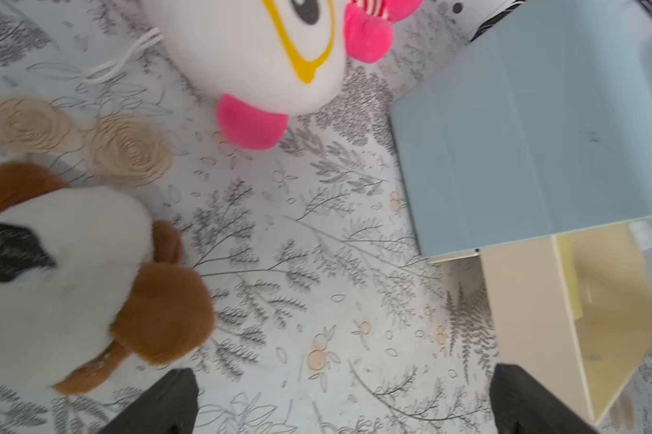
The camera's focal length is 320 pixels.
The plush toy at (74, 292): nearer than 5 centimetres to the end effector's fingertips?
no

